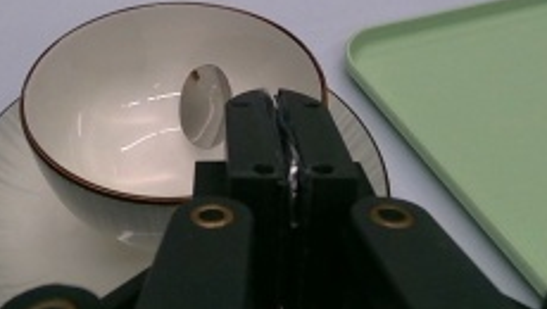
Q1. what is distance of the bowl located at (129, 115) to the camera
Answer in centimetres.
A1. 23.0

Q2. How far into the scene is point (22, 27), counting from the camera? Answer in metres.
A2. 0.327

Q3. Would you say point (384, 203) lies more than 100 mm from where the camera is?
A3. no

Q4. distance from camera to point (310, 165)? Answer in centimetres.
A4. 8.5

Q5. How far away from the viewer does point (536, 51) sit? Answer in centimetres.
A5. 34.9

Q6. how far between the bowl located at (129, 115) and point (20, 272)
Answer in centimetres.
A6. 7.9

